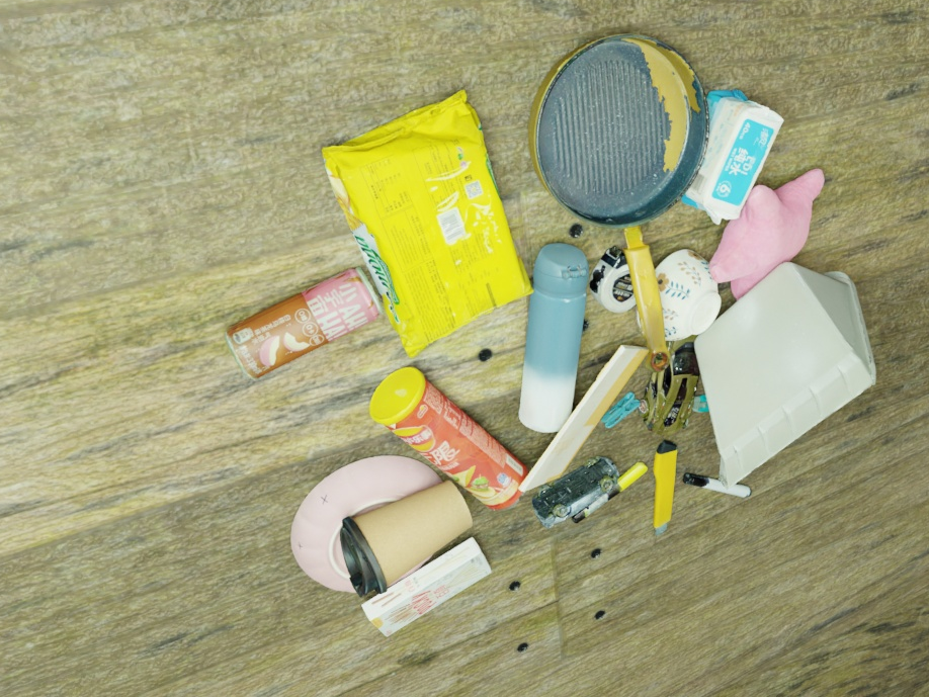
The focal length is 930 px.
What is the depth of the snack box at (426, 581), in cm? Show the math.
Opposite edges: (370, 622), (483, 554)
True size across the view ≈ 16.4 cm
Apparent size = √((483 − 370)² + (622 − 554)²) = 132 px
Depth = focal length × true size ÷ apparent size = 930 × 16.4 ÷ 132 = 115.5 cm
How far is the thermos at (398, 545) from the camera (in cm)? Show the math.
Opposite edges: (345, 562), (471, 515)
True size across the view ≈ 15.0 cm
Apparent size = √((471 − 345)² + (562 − 515)²) = 134 px
Depth = focal length × true size ÷ apparent size = 930 × 15.0 ÷ 134 = 104.1 cm
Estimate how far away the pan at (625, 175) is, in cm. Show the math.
Opposite edges: (699, 81), (650, 367)
True size across the view ≈ 30.8 cm
Apparent size = √((699 − 650)² + (367 − 81)²) = 290 px
Depth = focal length × true size ÷ apparent size = 930 × 30.8 ÷ 290 = 98.8 cm
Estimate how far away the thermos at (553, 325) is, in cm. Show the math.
Opposite edges: (563, 243), (544, 432)
True size across the view ≈ 21.7 cm
Apparent size = √((563 − 544)² + (432 − 243)²) = 190 px
Depth = focal length × true size ÷ apparent size = 930 × 21.7 ÷ 190 = 106.2 cm
